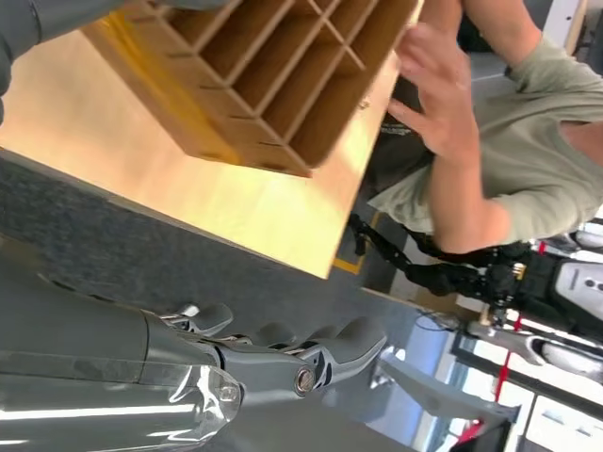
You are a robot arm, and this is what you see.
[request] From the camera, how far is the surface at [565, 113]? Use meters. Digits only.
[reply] 0.833
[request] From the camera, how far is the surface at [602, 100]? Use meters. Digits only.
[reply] 0.818
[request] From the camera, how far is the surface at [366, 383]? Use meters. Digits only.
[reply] 2.752
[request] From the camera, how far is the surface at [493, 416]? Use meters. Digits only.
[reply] 1.992
